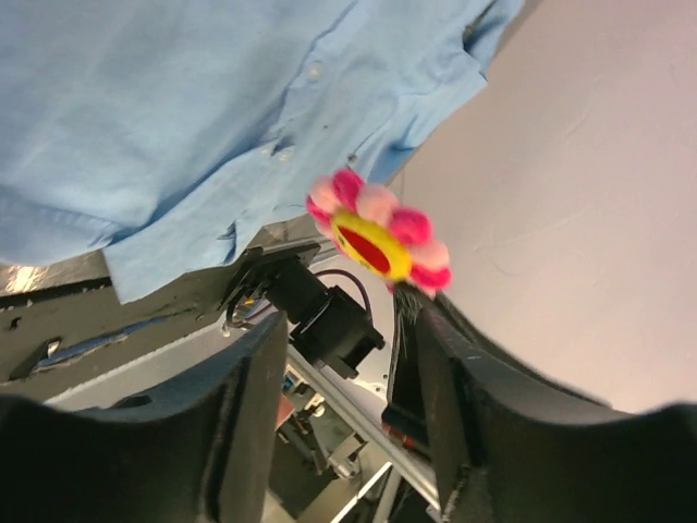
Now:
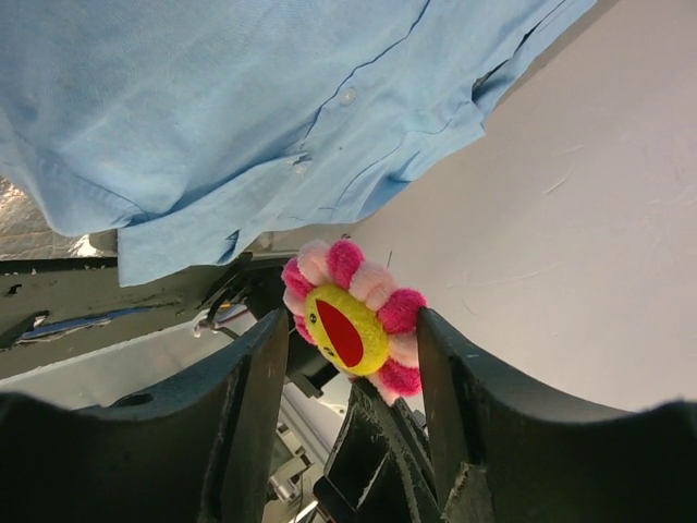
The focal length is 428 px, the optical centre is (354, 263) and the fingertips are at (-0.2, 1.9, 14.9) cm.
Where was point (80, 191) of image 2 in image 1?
[40, 219]
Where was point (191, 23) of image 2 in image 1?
[95, 26]
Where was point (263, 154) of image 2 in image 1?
[233, 148]
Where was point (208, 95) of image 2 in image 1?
[152, 99]
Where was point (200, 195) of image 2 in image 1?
[176, 201]
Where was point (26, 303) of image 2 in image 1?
[33, 333]
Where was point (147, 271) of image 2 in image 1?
[143, 285]
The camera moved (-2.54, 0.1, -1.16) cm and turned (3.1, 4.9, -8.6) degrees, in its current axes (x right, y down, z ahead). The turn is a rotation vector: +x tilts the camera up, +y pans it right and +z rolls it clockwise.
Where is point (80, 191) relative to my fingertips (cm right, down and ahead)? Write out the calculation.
In image 1: (40, 219)
Lens distortion: small
Corrected for the turn = (40, 219) rotated by (-3.1, -4.9, 8.6) degrees = (-8, 188)
Disparity in x = -8 − 80 = -88 px
Pixels from centre = -8 − 354 = -362 px
Depth = (focal length × move right − pixels from centre × move ahead) / disparity = (428 × (-2.54) − (-362) × (-1.16)) / (-88) = (-1087.12 − 419.92) / (-88) = -1507.04 / (-88) = 17.1 cm
Right of the camera ≈ -11.1 cm
Down from the camera ≈ -2.9 cm
From the fingertips = (right, down, depth) − fingertips = (-11.1, -2.9, 17.1) − (-0.2, 1.9, 14.9) = (-10.9, -4.8, 2.2) cm
Would the fingertips close on that exact spot? no
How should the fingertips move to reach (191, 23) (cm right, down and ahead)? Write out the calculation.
In image 1: (95, 26)
Lens distortion: small
Corrected for the turn = (95, 26) rotated by (-3.1, -4.9, 8.6) degrees = (90, 5)
Disparity in x = 90 − 191 = -101 px
Pixels from centre = 90 − 354 = -264 px
Depth = (focal length × move right − pixels from centre × move ahead) / disparity = (428 × (-2.54) − (-264) × (-1.16)) / (-101) = (-1087.12 − 306.24) / (-101) = -1393.36 / (-101) = 13.8 cm
Right of the camera = (x − centre x) × depth / focal length = (191 − 354) × 13.8 / 428 = -5.3 cm
Down from the camera = (y − centre y) × depth / focal length = (23 − 263) × 13.8 / 428 = -7.7 cm
From the fingertips = (right, down, depth) − fingertips = (-5.3, -7.7, 13.8) − (-0.2, 1.9, 14.9) = (-5.1, -9.6, -1.1) cm
Would the fingertips close on that exact spot? no
